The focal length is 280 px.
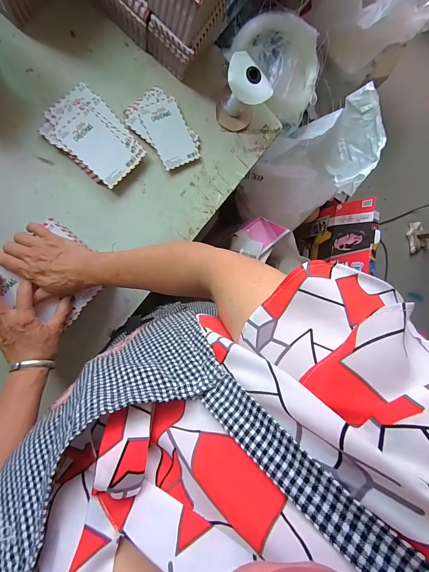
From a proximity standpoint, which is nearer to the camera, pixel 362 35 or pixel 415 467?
pixel 415 467

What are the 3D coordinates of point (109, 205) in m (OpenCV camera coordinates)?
(-0.199, -0.153, 0.536)

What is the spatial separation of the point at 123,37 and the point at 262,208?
0.647 metres

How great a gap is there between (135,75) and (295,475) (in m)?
0.661

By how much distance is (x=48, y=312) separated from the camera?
16.74 inches

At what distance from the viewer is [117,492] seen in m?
0.154

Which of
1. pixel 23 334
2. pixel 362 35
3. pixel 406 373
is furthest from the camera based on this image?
pixel 362 35

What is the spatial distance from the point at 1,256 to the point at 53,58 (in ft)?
1.210

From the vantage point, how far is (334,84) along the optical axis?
138.2cm

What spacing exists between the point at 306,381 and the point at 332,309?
5.1 centimetres

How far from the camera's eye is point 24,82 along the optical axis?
483 mm

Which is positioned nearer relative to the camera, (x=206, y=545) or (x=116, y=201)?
(x=206, y=545)

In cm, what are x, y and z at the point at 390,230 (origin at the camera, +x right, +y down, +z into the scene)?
(109.4, -34.5, 175.1)

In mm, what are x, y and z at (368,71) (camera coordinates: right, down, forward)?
(693, -963, 1263)

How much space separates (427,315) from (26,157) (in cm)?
228.1

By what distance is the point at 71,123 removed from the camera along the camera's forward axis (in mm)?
491

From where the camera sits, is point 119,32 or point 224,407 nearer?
point 224,407

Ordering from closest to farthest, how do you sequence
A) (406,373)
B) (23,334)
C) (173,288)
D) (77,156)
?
(406,373) → (173,288) → (23,334) → (77,156)

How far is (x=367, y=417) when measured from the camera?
0.425 feet

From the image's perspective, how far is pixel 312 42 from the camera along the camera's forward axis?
0.856m

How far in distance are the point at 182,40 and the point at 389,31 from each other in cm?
117.4

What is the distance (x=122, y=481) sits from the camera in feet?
0.507

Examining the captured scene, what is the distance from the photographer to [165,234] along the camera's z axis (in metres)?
0.573
